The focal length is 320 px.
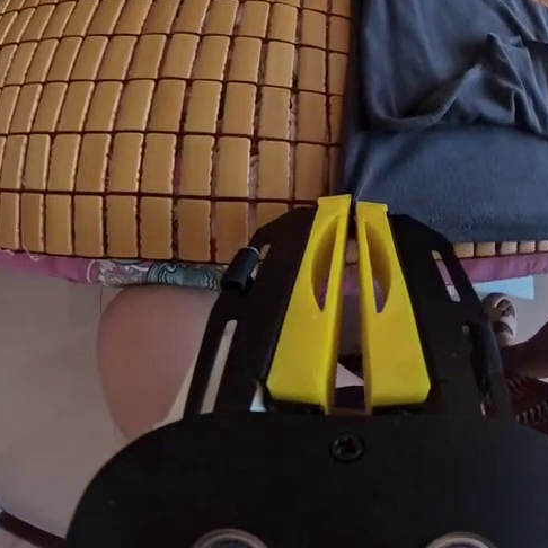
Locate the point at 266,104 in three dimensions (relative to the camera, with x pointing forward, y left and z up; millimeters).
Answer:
(178, 8, 103)

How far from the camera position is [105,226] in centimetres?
18.3

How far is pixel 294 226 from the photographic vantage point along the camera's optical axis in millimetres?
106

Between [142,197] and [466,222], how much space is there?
213 mm

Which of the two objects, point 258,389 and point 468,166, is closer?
point 258,389

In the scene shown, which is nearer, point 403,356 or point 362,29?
point 403,356

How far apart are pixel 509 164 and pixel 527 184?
0.025 m

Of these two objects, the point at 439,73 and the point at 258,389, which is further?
the point at 439,73

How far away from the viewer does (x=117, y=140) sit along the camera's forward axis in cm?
17.5

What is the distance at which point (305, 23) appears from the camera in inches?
6.99

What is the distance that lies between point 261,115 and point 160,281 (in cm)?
12.4

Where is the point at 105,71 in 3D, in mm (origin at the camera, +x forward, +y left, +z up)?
(173, 123, 123)

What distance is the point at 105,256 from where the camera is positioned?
18.5 centimetres

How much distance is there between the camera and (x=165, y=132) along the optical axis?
17.7 cm

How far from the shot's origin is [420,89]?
0.181m

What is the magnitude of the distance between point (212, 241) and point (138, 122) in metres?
0.087

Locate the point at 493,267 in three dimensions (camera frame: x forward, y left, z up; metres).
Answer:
(0.205, -0.166, -0.002)

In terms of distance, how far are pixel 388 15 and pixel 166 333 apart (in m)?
0.275

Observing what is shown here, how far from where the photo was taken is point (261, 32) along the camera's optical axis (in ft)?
0.574

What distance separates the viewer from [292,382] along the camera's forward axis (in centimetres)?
7.0

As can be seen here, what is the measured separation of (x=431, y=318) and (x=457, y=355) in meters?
0.012
